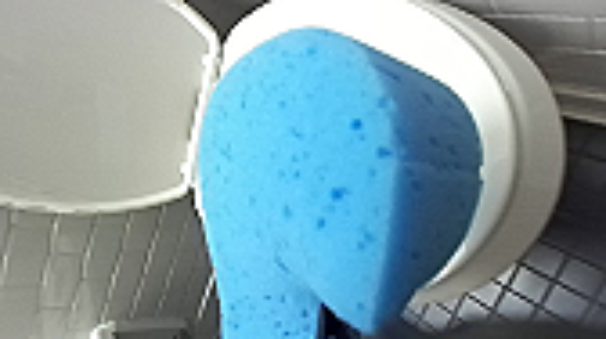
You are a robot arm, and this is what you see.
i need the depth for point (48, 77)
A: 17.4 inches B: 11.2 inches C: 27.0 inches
A: 17.4 inches

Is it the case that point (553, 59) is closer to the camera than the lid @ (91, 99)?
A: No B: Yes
B: Yes

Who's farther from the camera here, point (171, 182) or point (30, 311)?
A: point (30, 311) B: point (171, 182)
A: point (30, 311)

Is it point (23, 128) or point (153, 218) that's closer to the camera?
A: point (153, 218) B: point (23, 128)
B: point (23, 128)

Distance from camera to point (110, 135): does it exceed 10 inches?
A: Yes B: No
A: Yes

